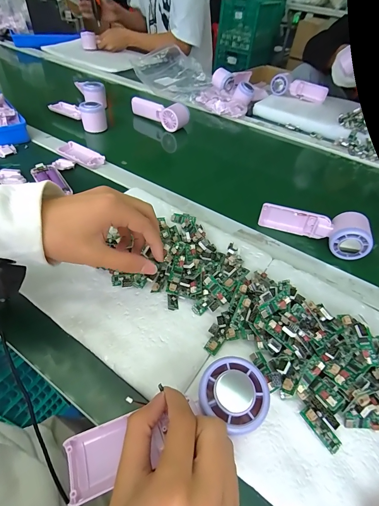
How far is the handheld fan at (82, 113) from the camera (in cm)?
66.9
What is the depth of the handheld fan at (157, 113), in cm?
70.2
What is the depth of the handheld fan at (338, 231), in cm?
42.6
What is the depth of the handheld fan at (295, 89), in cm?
82.9
